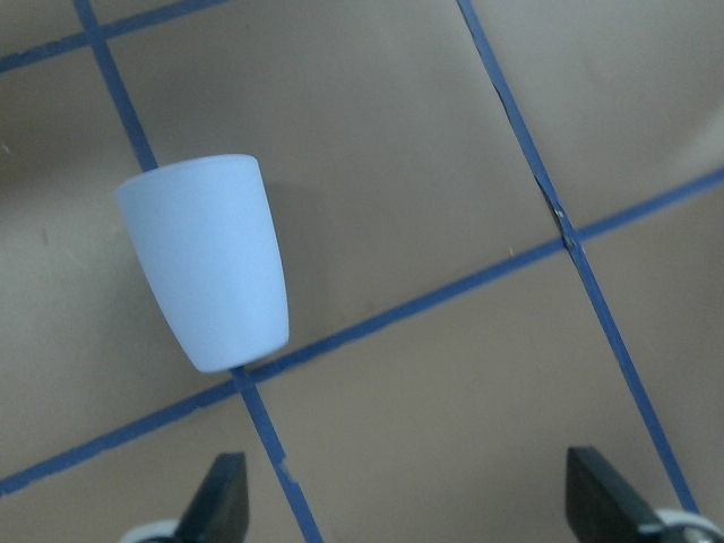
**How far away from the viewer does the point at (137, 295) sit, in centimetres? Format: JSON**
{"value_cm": 32.2}

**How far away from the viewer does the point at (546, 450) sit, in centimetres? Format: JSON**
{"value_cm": 35.1}

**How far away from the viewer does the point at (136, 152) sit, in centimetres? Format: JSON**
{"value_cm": 32.9}

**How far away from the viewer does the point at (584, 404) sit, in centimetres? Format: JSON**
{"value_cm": 35.7}

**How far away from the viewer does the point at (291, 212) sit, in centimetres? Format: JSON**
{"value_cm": 34.0}

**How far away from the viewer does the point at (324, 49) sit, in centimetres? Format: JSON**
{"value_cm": 35.3}

